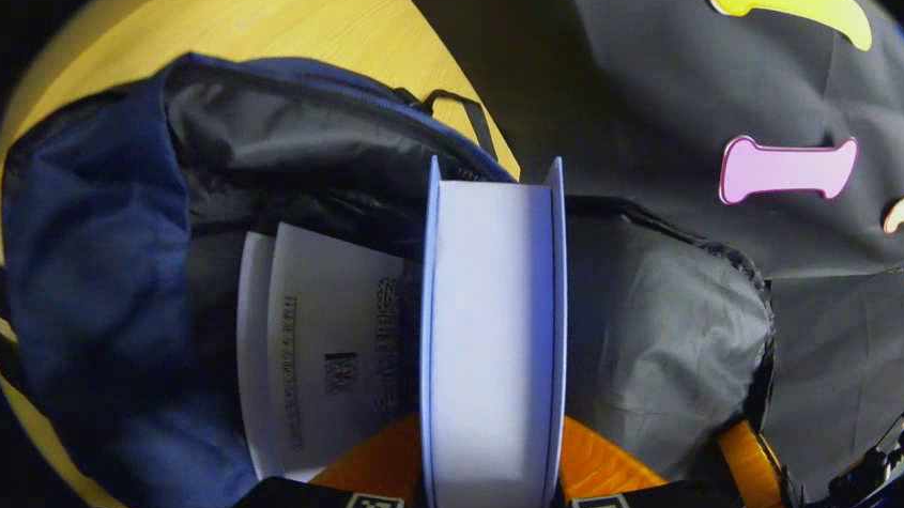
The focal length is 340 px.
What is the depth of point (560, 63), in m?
0.34
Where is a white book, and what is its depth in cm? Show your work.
Position in the image: (492, 398)
Edge pixels: (421, 378), (564, 379)
Size in the image = √((564 − 421)² + (379 − 378)²) = 143 px
Real size ≈ 4.3 cm
Depth = focal length × real size / size in the image = 340 × 4.3 / 143 = 10.2 cm
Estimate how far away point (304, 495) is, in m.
0.06
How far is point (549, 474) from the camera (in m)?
0.09
